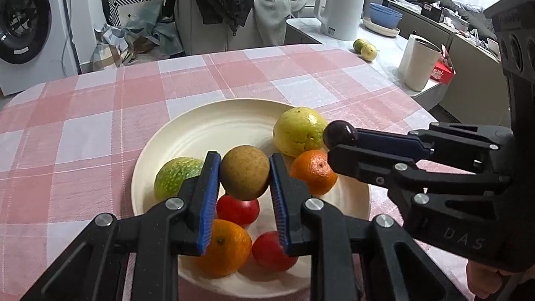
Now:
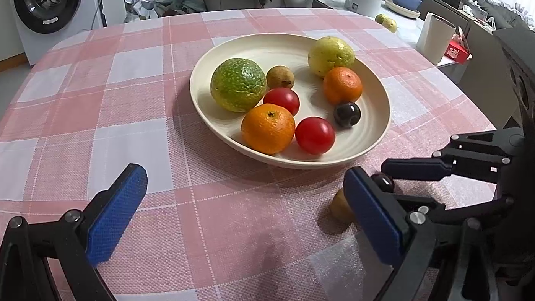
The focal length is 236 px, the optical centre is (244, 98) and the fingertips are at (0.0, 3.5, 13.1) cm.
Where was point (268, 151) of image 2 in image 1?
[221, 274]
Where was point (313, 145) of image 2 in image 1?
[273, 265]
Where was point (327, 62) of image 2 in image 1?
[295, 144]
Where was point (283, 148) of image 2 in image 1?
[240, 268]
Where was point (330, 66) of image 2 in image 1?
[299, 149]
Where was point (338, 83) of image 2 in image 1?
[307, 174]
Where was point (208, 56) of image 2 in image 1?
[157, 137]
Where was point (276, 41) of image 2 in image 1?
[238, 108]
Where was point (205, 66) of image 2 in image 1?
[152, 153]
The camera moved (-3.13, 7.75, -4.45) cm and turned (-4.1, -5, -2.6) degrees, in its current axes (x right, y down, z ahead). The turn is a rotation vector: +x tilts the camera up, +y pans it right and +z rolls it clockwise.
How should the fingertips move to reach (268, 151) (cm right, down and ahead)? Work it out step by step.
Match in image 1: (221, 274)
Lens distortion: too large to triangulate
Estimated depth ~ 19.8 cm
Right of the camera = (x - centre x) * depth / focal length = (268 - 244) * 19.8 / 236 = 2.0 cm
Down from the camera = (y - centre y) * depth / focal length = (151 - 98) * 19.8 / 236 = 4.4 cm
Offset = (right, down, depth) - fingertips = (2.0, 4.4, 19.8) - (0.0, 3.5, 13.1) = (2.0, 0.9, 6.7) cm
Would closing now pinch that exact spot? no
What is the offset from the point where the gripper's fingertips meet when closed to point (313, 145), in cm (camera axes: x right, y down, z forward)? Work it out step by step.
Match in image 1: (273, 265)
Lens distortion: too large to triangulate
Estimated depth ~ 19.8 cm
Right of the camera ~ 6.1 cm
Down from the camera ~ 4.1 cm
Offset = (right, down, depth) - fingertips = (6.1, 4.1, 19.8) - (0.0, 3.5, 13.1) = (6.1, 0.6, 6.7) cm
Would closing now pinch that exact spot? no
